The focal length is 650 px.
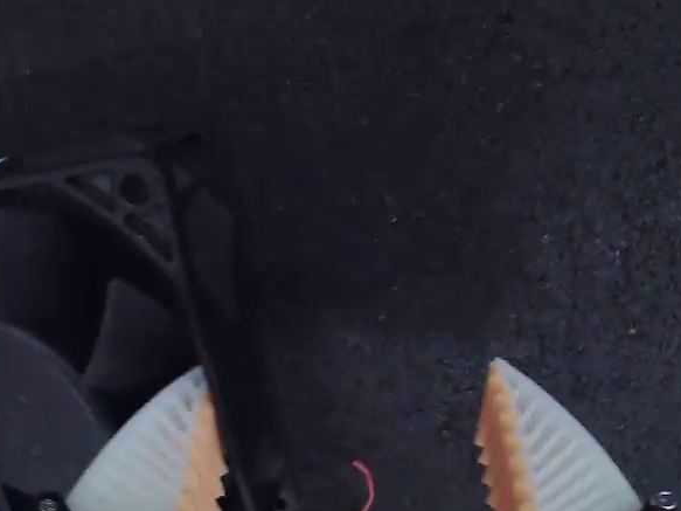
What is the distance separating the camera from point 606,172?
0.11 metres

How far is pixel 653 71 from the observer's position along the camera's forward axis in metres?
0.11

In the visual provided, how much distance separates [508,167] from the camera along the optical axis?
0.12m

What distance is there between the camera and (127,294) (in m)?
0.11

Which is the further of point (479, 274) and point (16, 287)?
point (479, 274)

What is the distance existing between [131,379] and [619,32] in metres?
0.11

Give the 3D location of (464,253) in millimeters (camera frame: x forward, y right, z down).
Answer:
(121, 24, -1)

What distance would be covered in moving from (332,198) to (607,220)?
0.05m

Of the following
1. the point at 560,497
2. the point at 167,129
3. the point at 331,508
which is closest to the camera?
the point at 560,497

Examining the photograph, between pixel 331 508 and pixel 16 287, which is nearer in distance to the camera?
pixel 16 287

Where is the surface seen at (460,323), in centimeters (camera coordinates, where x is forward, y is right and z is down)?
(12.6, 2.4, 1.3)

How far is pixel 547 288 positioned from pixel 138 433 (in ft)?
0.27

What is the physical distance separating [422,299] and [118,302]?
0.190 feet

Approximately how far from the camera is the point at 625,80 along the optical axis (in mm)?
107

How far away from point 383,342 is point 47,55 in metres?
0.09

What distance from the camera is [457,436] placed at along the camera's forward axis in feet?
0.45

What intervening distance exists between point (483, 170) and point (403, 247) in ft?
0.07

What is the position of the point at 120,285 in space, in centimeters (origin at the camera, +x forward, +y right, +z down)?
(10.6, -3.8, 0.5)

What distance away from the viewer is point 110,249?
0.337 feet

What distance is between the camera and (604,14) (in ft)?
0.34

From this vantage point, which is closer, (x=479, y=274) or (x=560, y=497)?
(x=560, y=497)

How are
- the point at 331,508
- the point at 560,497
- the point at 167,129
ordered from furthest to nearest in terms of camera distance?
1. the point at 331,508
2. the point at 167,129
3. the point at 560,497

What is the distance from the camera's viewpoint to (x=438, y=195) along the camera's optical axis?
118 millimetres
